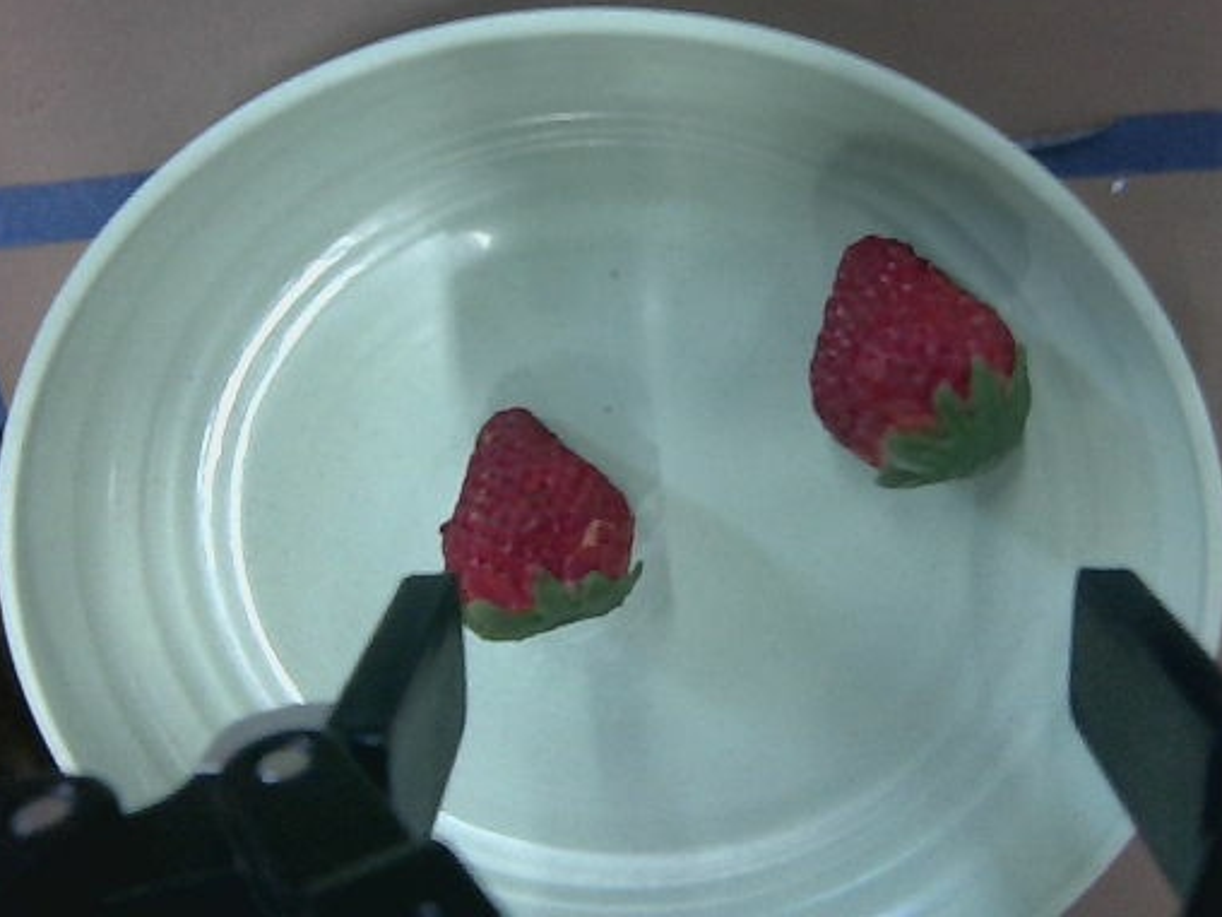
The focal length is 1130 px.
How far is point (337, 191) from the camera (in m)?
0.170
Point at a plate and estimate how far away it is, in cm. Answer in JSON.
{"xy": [583, 217], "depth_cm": 17.8}
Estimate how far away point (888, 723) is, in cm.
21.1
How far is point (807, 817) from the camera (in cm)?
21.8
